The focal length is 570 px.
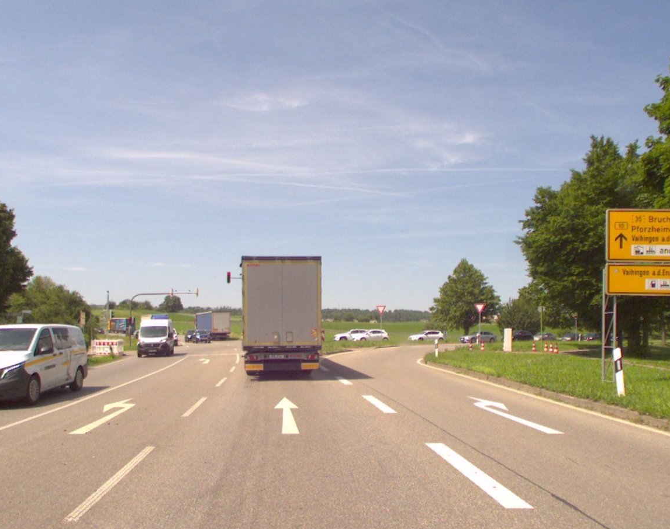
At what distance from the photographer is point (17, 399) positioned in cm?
1162

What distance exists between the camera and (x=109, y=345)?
37376 mm

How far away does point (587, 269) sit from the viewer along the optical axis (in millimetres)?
33903

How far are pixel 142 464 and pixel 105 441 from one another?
5.68ft

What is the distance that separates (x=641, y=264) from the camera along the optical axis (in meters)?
14.3

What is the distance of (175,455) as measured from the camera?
6648 millimetres

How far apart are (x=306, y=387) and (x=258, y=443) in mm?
8405

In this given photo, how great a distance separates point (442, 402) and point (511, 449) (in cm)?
501

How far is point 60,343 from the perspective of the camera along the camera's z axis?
13.9m

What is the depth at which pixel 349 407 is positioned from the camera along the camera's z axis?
11514mm

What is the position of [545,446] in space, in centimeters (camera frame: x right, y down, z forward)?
(281, 243, 765)

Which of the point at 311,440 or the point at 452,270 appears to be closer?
the point at 311,440

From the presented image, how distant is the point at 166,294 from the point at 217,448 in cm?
5438

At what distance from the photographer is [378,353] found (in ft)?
124

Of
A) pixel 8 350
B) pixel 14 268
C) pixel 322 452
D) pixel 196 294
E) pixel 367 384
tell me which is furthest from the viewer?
pixel 196 294

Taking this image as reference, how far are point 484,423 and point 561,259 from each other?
25173 mm

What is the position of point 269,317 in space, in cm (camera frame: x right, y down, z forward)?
(-209, 168, 1755)

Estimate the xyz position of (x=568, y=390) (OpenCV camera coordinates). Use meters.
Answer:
(5.09, 2.79, 12.70)

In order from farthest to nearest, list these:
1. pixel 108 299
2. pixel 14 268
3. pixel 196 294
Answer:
1. pixel 196 294
2. pixel 108 299
3. pixel 14 268

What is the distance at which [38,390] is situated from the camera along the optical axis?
12.1 metres

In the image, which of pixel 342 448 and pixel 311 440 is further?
pixel 311 440

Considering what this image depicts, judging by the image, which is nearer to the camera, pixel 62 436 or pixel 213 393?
pixel 62 436

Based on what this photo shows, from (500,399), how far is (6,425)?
10.2 meters
